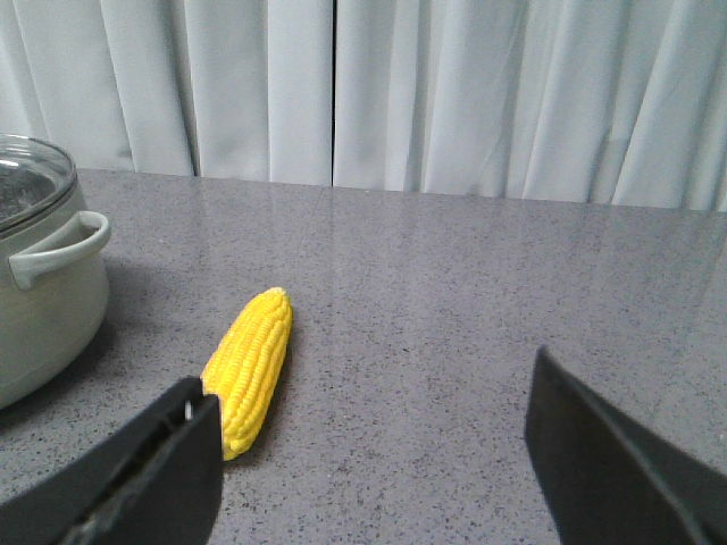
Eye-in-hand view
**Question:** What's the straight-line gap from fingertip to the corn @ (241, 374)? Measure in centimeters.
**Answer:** The corn @ (241, 374) is located 27 centimeters from the end effector's fingertips.

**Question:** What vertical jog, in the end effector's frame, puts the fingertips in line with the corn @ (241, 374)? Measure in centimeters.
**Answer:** For the arm to point straight at the corn @ (241, 374), its up/down shift in the tool frame is 13 centimeters down.

